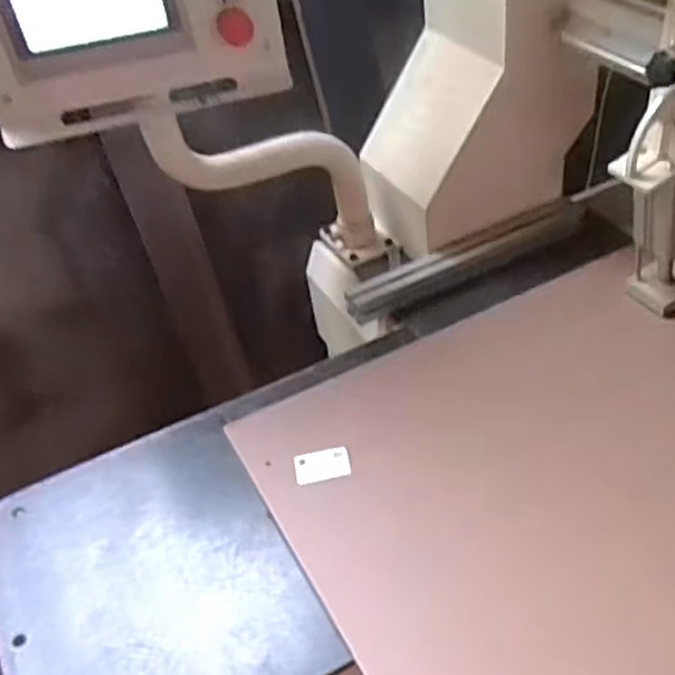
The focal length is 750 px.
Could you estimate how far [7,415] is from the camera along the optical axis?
64.21 inches

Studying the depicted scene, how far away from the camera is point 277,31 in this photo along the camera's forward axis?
96.3 cm

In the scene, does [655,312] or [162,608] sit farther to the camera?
[655,312]

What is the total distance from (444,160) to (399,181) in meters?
0.079

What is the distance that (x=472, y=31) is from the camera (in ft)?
3.434

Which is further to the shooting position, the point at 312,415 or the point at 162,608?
the point at 312,415

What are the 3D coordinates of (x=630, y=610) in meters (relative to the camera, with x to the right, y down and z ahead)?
(0.288, 0.268, 0.694)

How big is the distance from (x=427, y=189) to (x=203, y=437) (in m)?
0.462

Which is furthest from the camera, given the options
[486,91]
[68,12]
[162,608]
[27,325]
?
[27,325]

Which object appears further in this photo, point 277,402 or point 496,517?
point 277,402

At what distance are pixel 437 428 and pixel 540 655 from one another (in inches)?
10.80

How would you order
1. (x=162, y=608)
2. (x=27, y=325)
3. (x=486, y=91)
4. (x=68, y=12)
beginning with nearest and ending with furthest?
1. (x=162, y=608)
2. (x=68, y=12)
3. (x=486, y=91)
4. (x=27, y=325)

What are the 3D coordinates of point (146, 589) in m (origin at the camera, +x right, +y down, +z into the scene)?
(-0.200, 0.268, 0.790)

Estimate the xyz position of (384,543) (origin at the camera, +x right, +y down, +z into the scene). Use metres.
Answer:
(0.053, 0.229, 0.809)

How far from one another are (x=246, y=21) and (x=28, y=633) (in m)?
0.721

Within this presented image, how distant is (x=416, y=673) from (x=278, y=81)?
72.1 centimetres

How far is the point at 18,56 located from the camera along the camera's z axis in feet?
2.884

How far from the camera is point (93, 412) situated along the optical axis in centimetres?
170.6

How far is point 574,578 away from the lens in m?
0.732

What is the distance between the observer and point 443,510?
0.810m

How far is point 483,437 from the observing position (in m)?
0.837

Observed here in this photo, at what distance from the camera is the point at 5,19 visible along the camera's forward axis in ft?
2.841

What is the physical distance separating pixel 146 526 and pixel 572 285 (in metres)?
0.614
